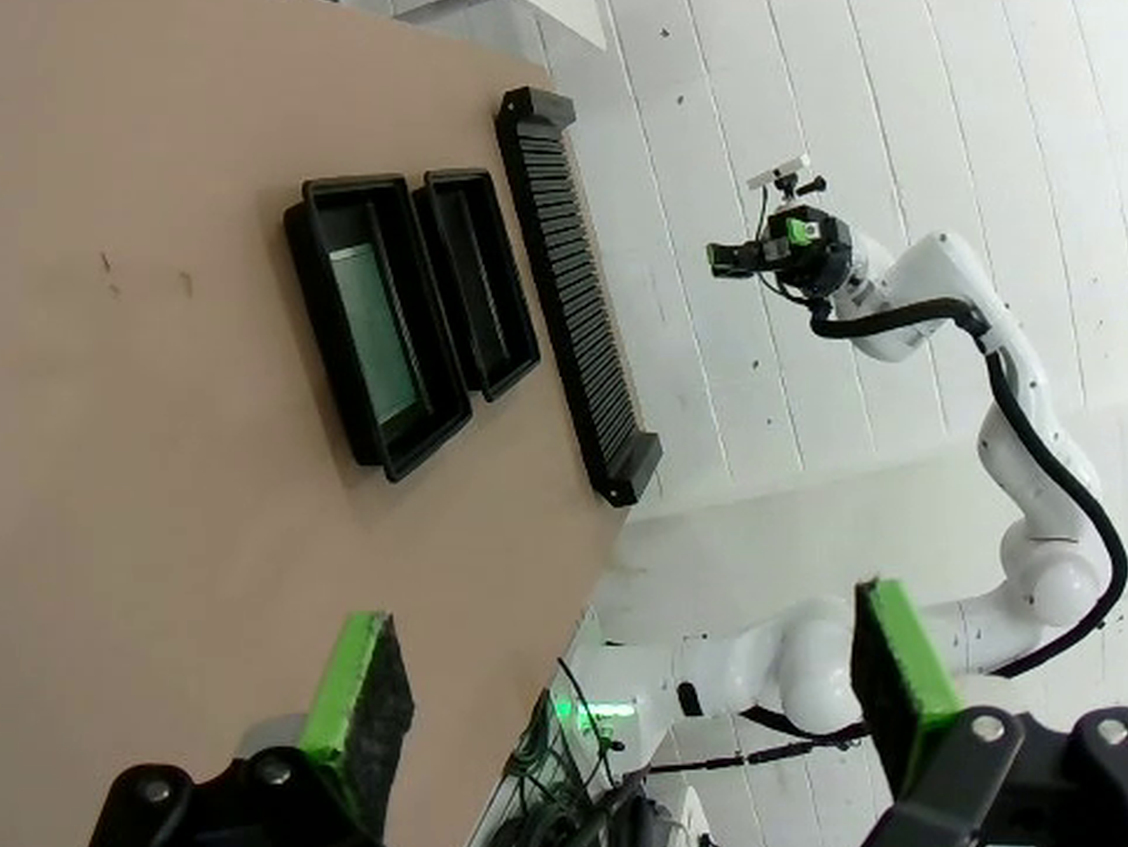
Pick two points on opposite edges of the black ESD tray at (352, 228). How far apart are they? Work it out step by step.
True size ≈ 19.0 cm
Opposite edges: (337, 178), (419, 461)
Apparent size = √((419 − 337)² + (461 − 178)²) = 295 px
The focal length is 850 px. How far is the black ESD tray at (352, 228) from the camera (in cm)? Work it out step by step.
Depth = focal length × true size ÷ apparent size = 850 × 19.0 ÷ 295 = 54.7 cm
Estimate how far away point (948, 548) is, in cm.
201.4
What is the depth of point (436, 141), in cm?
71.7
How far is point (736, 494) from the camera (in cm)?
215.7
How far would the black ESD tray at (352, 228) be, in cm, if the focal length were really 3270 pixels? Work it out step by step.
Depth = focal length × true size ÷ apparent size = 3270 × 19.0 ÷ 295 = 210.6 cm
